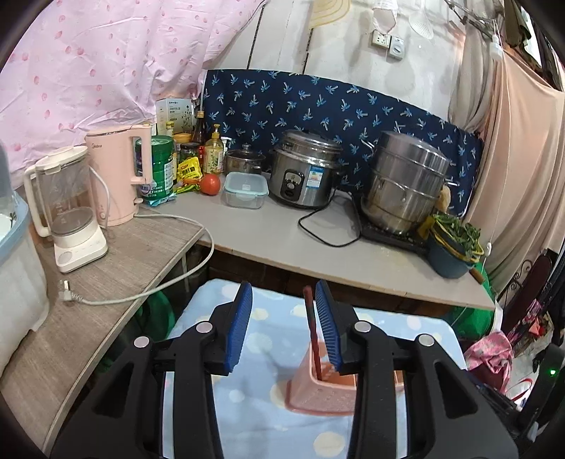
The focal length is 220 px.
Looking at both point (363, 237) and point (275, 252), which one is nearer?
point (275, 252)

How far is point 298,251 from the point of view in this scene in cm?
57.2

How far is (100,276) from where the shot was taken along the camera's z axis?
0.303 meters

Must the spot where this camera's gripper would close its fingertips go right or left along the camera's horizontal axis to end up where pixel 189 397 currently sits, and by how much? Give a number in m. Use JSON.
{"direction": "left", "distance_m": 0.026}

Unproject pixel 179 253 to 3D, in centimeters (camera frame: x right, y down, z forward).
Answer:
(-22.3, 5.2, 42.7)

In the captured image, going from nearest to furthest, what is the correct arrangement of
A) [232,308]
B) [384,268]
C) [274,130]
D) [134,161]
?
[232,308] → [134,161] → [384,268] → [274,130]

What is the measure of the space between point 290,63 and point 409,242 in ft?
3.176

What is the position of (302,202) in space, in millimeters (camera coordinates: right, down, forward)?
(67, -94, 762)

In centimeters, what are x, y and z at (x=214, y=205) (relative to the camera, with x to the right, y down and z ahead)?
(-22.7, -7.8, 69.4)

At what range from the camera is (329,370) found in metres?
0.270

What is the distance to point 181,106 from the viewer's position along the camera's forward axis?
802 mm

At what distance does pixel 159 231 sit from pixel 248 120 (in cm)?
72.7

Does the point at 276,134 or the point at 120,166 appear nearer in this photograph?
the point at 120,166

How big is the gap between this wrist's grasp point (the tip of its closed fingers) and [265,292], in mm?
365

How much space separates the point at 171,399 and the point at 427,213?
855 mm

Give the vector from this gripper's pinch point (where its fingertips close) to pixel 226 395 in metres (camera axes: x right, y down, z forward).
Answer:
(-0.088, 0.226, 0.127)

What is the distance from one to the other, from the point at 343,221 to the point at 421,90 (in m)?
0.843

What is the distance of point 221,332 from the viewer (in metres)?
0.076

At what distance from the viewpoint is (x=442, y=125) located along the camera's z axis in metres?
0.745

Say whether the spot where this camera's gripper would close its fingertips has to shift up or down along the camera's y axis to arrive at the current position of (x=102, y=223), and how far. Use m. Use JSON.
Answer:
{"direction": "up", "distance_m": 0.048}

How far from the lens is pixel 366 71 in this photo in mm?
802

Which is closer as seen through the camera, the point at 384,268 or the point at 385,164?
the point at 384,268

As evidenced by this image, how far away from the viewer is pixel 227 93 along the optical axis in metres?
0.880

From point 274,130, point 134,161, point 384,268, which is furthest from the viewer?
point 274,130

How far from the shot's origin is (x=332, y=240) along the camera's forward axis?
0.652m

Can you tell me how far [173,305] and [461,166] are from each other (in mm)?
1314

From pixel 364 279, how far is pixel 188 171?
721 millimetres
